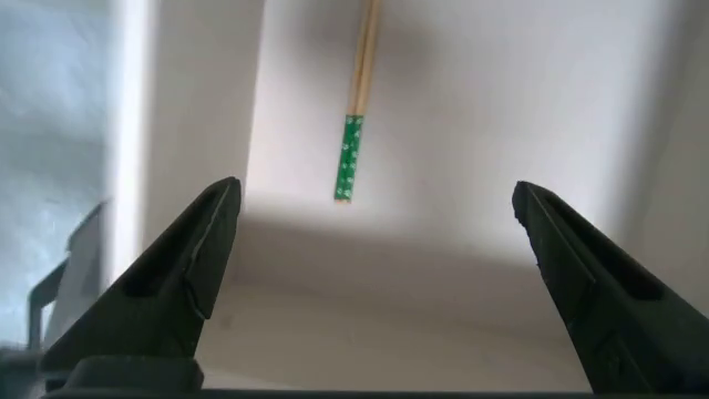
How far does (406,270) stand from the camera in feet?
1.138

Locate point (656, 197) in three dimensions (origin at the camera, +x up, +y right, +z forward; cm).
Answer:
(0.0, 22.9, 27.2)

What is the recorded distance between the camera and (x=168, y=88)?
0.207 m

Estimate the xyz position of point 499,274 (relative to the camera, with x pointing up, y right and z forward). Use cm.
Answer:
(-7.2, 13.6, 33.8)

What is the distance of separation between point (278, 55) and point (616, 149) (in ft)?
0.995

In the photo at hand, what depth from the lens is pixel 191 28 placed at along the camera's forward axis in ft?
0.710

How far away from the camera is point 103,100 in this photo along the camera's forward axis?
695 mm

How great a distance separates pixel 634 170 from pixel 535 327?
16.3 cm

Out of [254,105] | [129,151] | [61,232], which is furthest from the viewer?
[61,232]

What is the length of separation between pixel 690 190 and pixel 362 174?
241 mm

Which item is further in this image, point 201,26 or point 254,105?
point 254,105

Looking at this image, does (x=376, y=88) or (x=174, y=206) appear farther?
(x=376, y=88)

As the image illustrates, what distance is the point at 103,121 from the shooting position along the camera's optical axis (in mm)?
701

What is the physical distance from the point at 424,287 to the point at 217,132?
9.06 inches

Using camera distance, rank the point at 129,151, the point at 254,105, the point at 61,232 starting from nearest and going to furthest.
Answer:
the point at 129,151
the point at 254,105
the point at 61,232

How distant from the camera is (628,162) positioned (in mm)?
301

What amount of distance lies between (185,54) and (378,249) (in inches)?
8.87

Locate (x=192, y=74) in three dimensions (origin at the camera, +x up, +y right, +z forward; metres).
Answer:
(0.077, -0.101, 0.226)

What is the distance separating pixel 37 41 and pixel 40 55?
26 millimetres

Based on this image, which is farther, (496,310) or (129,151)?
(496,310)

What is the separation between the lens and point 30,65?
69.9cm

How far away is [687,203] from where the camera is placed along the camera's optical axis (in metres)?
0.246

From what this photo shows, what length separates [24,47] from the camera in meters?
0.694
